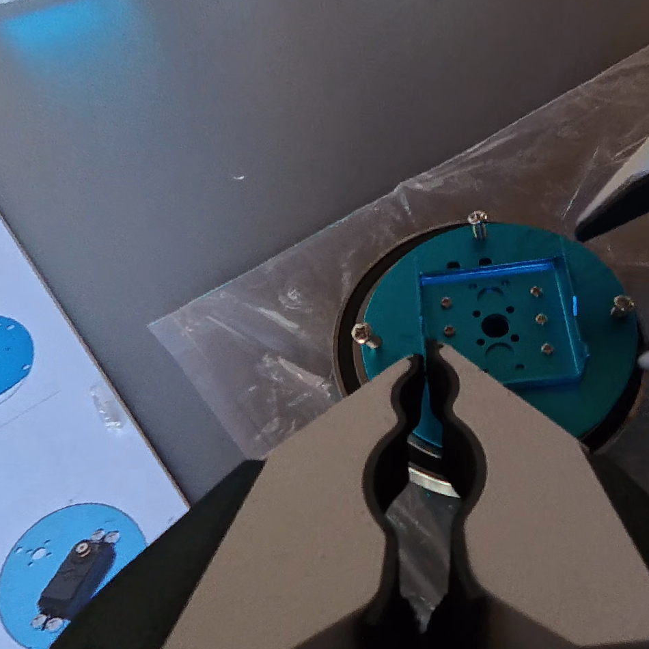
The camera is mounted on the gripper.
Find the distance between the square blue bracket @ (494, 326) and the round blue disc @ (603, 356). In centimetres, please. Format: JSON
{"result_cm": 3.3}

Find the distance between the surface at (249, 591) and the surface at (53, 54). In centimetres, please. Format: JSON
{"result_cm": 27.0}

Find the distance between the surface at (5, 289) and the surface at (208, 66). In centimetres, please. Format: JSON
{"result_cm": 12.3}

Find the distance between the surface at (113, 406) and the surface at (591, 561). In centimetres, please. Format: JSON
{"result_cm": 15.5}

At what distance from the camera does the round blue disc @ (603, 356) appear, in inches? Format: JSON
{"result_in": 5.7}

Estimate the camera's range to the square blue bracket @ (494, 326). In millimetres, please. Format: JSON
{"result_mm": 160}

